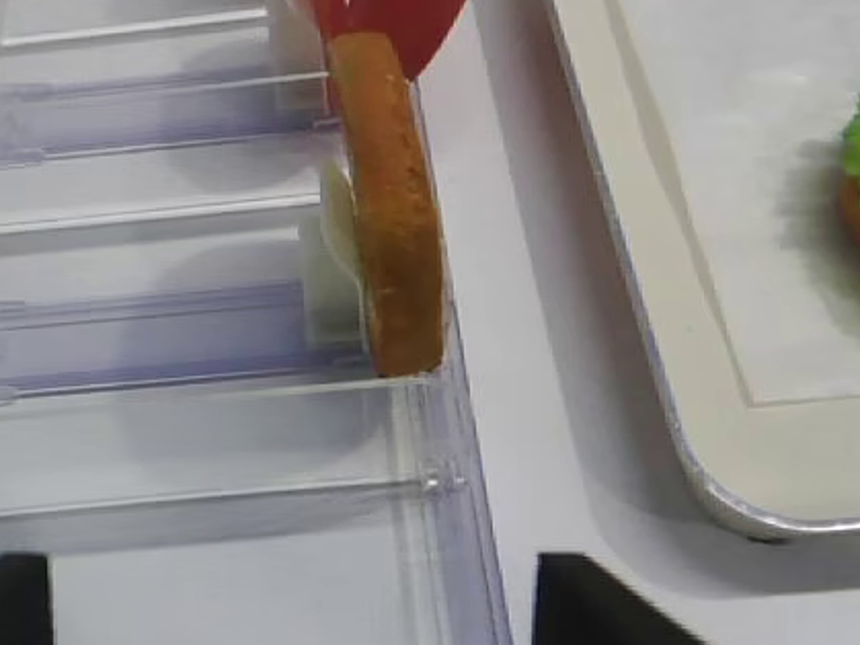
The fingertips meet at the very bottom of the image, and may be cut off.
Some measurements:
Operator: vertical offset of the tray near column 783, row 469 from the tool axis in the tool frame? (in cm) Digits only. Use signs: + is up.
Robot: -6.0
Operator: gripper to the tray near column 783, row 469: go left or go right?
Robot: right
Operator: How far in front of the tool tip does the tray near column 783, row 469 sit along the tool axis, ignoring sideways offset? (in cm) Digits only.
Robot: 16.4
